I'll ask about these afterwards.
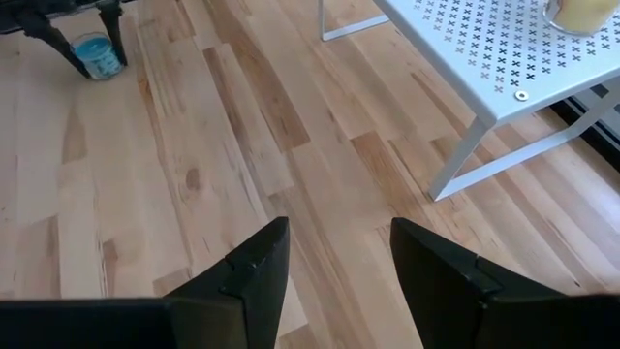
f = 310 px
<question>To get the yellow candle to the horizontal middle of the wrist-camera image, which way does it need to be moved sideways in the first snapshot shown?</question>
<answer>left</answer>
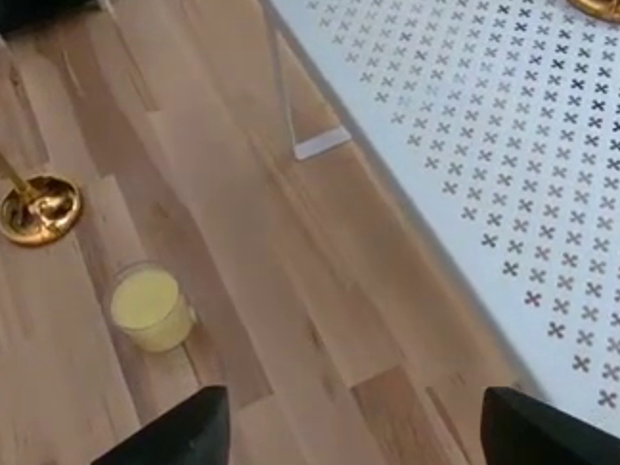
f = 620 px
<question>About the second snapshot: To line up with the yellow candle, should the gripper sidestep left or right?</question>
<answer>left</answer>
